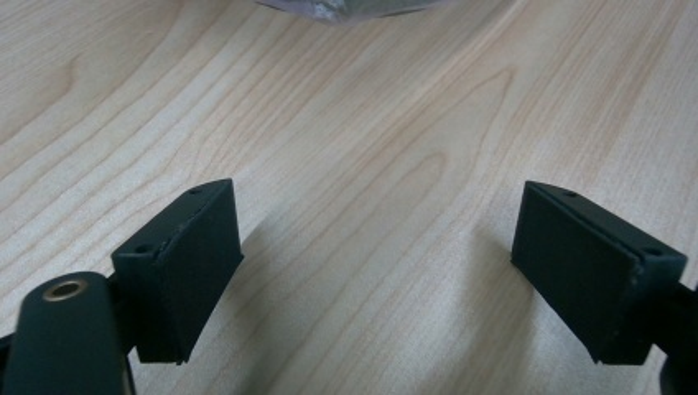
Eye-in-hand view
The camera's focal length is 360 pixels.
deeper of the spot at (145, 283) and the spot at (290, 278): The spot at (290, 278).
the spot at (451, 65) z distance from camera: 135mm.
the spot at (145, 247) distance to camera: 62mm.
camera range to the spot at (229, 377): 88mm.
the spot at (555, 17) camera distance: 147mm.
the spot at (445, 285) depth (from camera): 98mm.
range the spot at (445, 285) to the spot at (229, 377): 61mm.
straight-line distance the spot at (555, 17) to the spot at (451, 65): 55mm.
